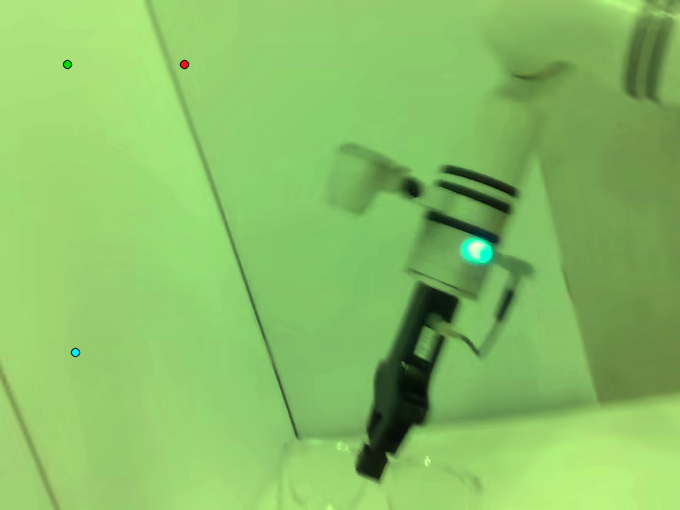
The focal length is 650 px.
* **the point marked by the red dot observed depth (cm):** 78.2
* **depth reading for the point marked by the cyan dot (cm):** 53.9
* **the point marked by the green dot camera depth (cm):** 61.1
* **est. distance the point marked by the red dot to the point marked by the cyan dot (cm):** 39.7
